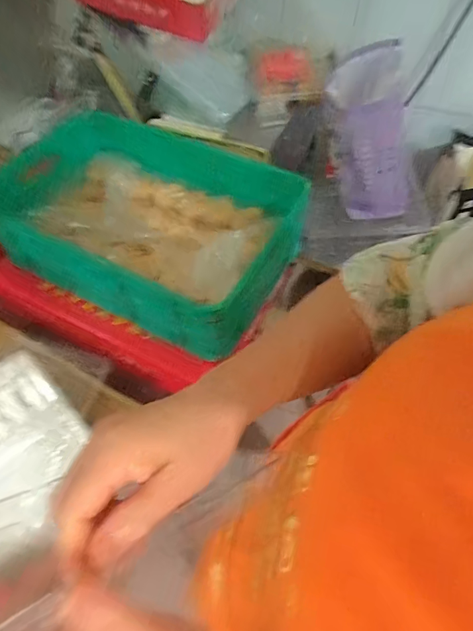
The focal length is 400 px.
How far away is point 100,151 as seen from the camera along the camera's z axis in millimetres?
863

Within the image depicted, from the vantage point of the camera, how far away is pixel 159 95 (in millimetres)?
873

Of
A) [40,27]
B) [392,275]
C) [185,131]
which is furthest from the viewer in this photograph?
[40,27]

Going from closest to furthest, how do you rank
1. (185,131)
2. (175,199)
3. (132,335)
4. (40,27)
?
(132,335), (175,199), (185,131), (40,27)

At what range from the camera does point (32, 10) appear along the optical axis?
1026 mm

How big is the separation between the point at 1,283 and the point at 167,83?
531 millimetres

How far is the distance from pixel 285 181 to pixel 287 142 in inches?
9.13

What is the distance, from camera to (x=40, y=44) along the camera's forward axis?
3.621 feet

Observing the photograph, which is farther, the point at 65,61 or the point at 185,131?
the point at 65,61

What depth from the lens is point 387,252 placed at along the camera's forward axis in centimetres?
33.8

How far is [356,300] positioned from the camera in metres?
0.32

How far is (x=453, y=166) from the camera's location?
38.93 inches

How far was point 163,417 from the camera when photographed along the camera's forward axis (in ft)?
0.78

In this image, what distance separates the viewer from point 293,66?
951 millimetres

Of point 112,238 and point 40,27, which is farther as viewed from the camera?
point 40,27

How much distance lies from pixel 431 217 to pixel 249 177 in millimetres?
465

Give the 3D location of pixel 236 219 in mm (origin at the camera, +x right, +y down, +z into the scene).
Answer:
(-1, -185, 780)

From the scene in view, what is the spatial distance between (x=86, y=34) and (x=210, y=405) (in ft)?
2.94

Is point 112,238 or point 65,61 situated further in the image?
point 65,61

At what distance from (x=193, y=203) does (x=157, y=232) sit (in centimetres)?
9.6

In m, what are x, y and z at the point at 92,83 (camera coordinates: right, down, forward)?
(-0.405, -0.652, 1.138)

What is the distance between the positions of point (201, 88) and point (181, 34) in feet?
0.37

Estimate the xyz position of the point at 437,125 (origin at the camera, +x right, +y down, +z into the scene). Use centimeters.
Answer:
(55.9, -52.8, 112.5)
